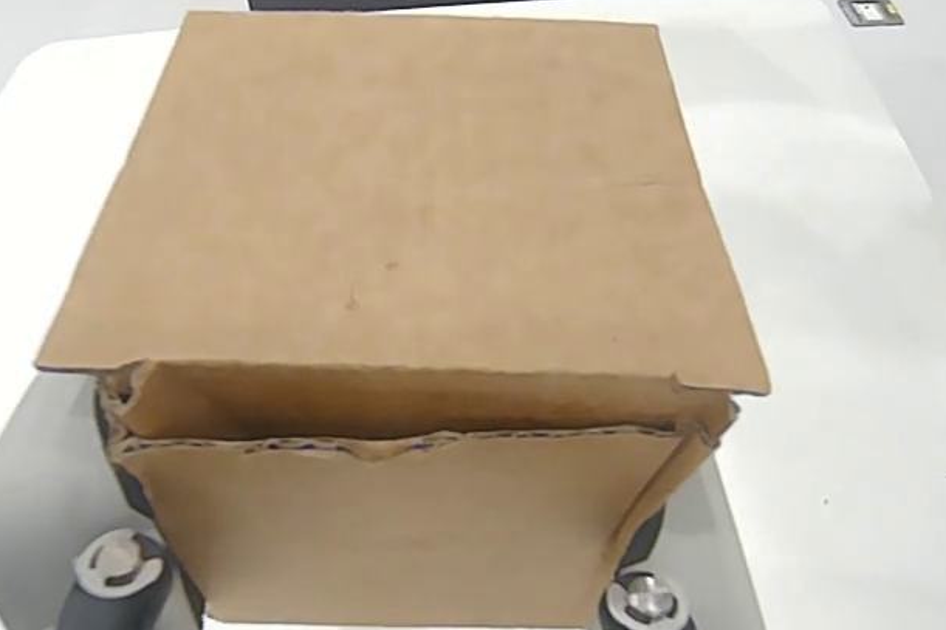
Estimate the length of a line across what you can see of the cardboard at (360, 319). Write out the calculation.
Actual size: about 8.1 cm
Edge pixels: (57, 315), (750, 325)
Size in pixels = sqrt((750 - 57)^2 + (325 - 315)^2) = 693 px
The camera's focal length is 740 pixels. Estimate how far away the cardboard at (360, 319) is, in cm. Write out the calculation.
Distance = focal length * actual size / size in pixels = 740 * 8.1 / 693 = 8.6 cm
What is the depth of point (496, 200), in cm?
9.5
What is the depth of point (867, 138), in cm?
41.6
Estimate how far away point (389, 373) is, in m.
0.081
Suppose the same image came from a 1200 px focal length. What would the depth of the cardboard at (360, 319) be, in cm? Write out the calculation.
Distance = focal length * actual size / size in pixels = 1200 * 8.1 / 693 = 14.0 cm
